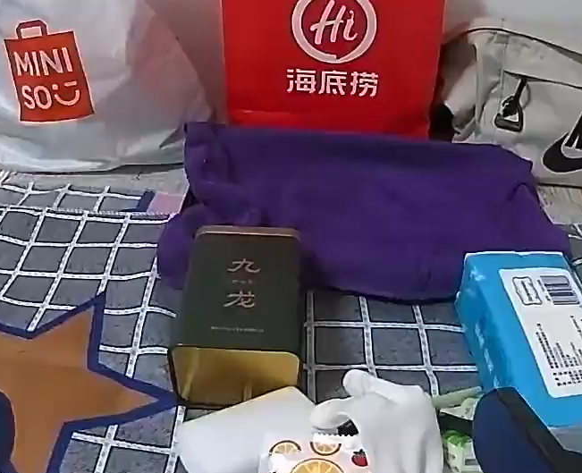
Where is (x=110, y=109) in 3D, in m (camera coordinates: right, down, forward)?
(-0.173, -0.123, 0.501)

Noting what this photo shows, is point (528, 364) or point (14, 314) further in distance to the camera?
point (14, 314)

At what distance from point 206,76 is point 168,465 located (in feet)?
1.641

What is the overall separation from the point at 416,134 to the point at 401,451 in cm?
42.1

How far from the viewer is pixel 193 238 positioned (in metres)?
0.432

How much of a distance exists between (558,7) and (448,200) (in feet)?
1.099

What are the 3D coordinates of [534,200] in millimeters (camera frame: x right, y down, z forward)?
(244, -35, 511)

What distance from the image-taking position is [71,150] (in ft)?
1.762

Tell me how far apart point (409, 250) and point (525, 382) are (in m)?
0.191

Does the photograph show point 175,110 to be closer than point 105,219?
No

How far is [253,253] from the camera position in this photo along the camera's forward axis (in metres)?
0.382

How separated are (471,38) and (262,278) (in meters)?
0.390

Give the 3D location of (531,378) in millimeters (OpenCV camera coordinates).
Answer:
(149, 86, 307)

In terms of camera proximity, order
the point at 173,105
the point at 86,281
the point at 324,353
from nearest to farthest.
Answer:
the point at 324,353 < the point at 86,281 < the point at 173,105

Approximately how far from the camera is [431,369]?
0.383m

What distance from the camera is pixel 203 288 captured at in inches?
13.84

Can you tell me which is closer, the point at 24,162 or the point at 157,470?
the point at 157,470

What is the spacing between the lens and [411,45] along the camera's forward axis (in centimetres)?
53.7

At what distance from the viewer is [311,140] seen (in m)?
0.585

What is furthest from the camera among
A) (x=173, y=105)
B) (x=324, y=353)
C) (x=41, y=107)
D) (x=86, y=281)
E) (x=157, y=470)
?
(x=173, y=105)

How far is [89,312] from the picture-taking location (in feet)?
1.336

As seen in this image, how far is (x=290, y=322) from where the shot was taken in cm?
33.1

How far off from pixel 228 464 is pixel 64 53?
382mm
